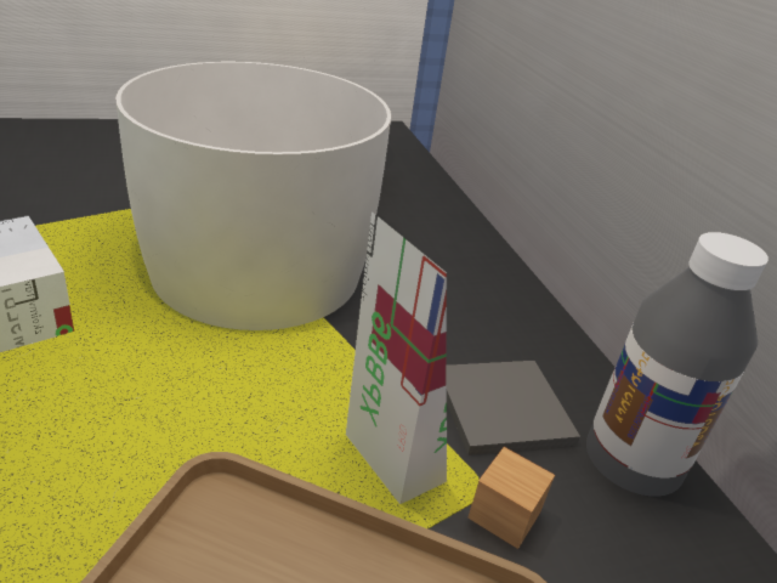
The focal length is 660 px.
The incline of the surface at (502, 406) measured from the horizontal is 0°.
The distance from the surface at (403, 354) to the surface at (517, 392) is 5.2 in.
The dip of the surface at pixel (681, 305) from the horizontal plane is 62°.
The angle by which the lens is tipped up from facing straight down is 56°.
